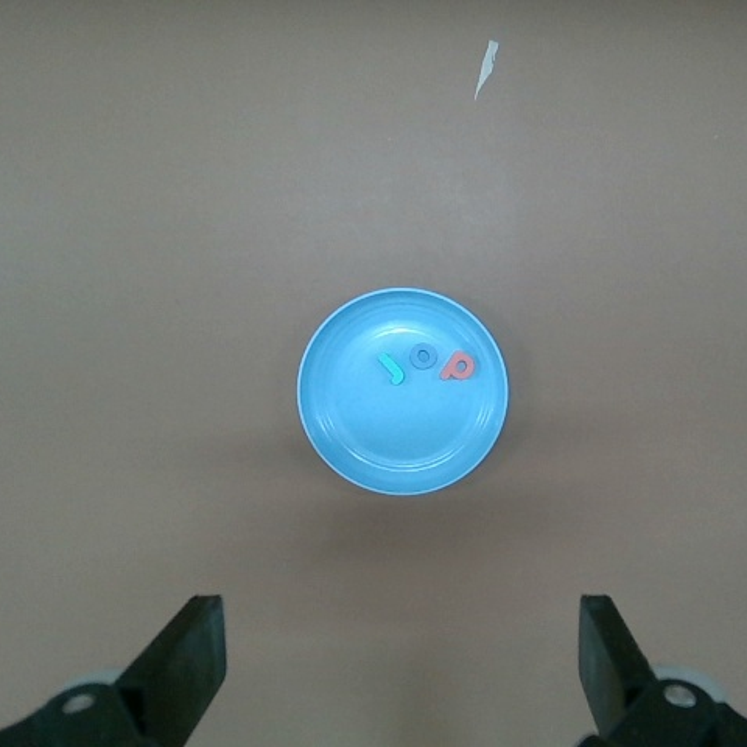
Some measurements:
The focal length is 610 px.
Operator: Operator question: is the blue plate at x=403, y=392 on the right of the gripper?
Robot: Nope.
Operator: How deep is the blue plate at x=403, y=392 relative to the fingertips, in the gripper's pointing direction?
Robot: About 422 millimetres.
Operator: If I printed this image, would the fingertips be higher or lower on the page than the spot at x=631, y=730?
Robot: Higher.
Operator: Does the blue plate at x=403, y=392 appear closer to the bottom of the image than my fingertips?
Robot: Nope.
